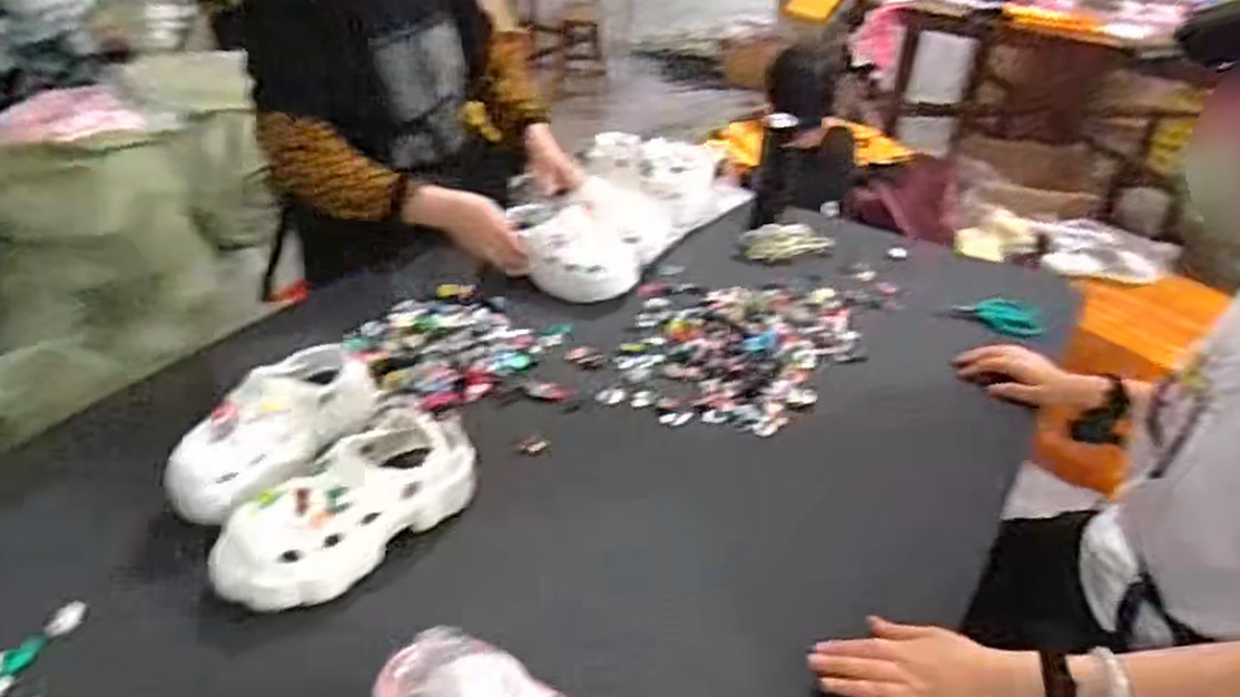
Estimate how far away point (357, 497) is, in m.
0.843
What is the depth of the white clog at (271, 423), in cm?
98.7
